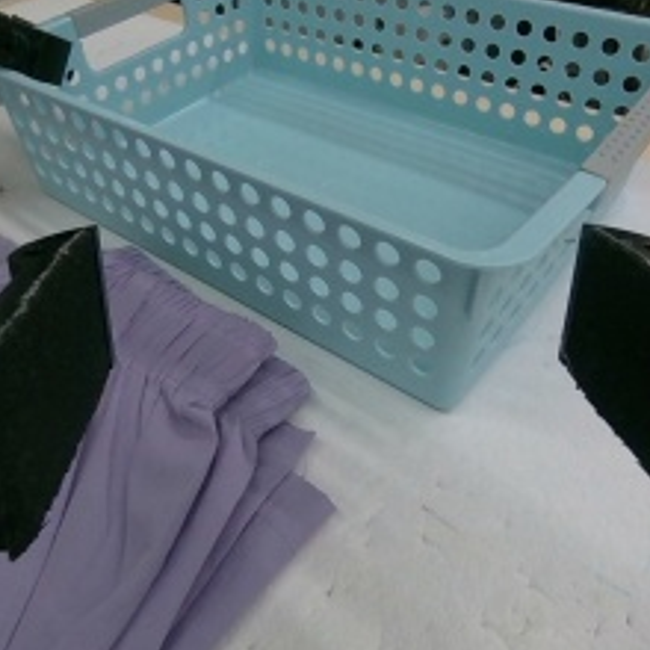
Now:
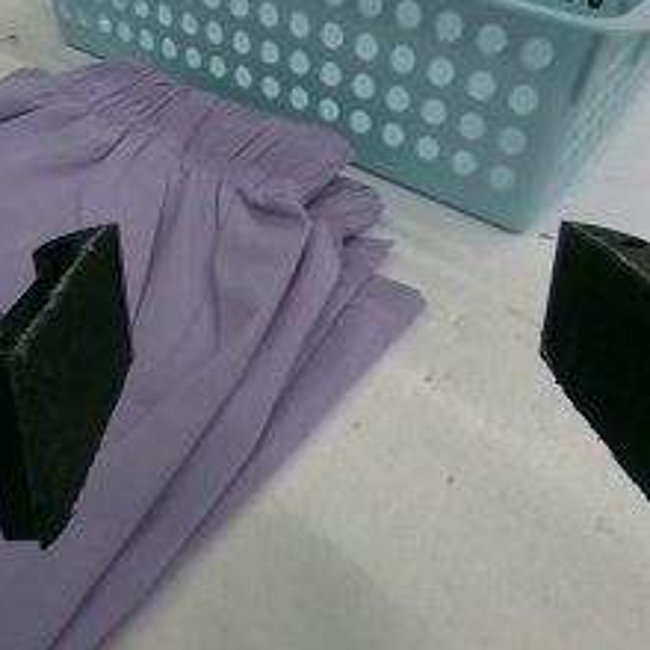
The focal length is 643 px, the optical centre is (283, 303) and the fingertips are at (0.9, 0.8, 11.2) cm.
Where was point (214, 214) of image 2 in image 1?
[137, 418]
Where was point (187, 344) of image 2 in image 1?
[95, 567]
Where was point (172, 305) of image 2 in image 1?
[84, 527]
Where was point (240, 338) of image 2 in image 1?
[132, 575]
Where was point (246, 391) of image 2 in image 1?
[138, 629]
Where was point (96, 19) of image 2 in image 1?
[65, 180]
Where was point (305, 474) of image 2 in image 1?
out of view
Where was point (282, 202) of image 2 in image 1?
[194, 412]
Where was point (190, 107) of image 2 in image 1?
[130, 293]
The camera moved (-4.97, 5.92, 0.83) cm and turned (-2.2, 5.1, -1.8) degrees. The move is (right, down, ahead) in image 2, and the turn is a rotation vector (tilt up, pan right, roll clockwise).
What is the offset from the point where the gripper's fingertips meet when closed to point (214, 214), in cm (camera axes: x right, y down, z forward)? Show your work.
Match in image 1: (137, 418)
Lens distortion: small
Corrected for the turn = (137, 418) rotated by (2.2, -5.1, 1.8) degrees = (73, 390)
Parallax in y = 390 − 214 = 176 px
Pixels from centre = 390 − 303 = 87 px
Depth = (focal length × move down − pixels from centre × move ahead) ÷ parallax = (643 × 5.92 − 87 × 0.83) ÷ 176 = (3806.56 − 72.21) ÷ 176 = 3734.35 ÷ 176 = 21.2 cm
Right of the camera = (x − centre x) × depth ÷ focal length = (214 − 283) × 21.2 ÷ 643 = -2.3 cm
Down from the camera = (y − centre y) × depth ÷ focal length = (214 − 303) × 21.2 ÷ 643 = -2.9 cm
Offset = (right, down, depth) − fingertips = (-2.3, -2.9, 21.2) − (0.9, 0.8, 11.2) = (-3.2, -3.7, 10.0) cm
Between the fingers? no
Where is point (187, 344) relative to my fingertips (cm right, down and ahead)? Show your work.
Match in image 1: (95, 567)
Lens distortion: small
Corrected for the turn = (95, 567) rotated by (2.2, -5.1, 1.8) degrees = (26, 539)
Parallax in y = 539 − 344 = 195 px
Pixels from centre = 539 − 303 = 236 px
Depth = (focal length × move down − pixels from centre × move ahead) ÷ parallax = (643 × 5.92 − 236 × 0.83) ÷ 195 = (3806.56 − 195.88) ÷ 195 = 3610.68 ÷ 195 = 18.5 cm
Right of the camera = (x − centre x) × depth ÷ focal length = (187 − 283) × 18.5 ÷ 643 = -2.8 cm
Down from the camera = (y − centre y) × depth ÷ focal length = (344 − 303) × 18.5 ÷ 643 = 1.2 cm
Offset = (right, down, depth) − fingertips = (-2.8, 1.2, 18.5) − (0.9, 0.8, 11.2) = (-3.7, 0.4, 7.3) cm
Between the fingers? no
